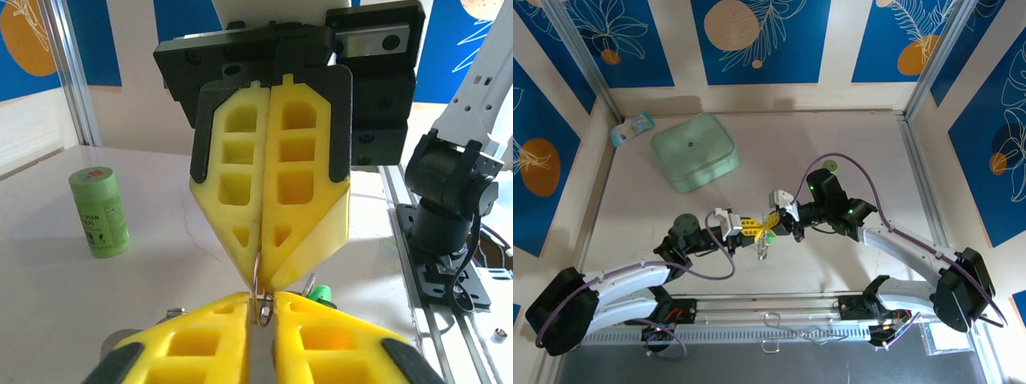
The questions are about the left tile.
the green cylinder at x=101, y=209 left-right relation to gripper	left
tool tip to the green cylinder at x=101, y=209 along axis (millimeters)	253
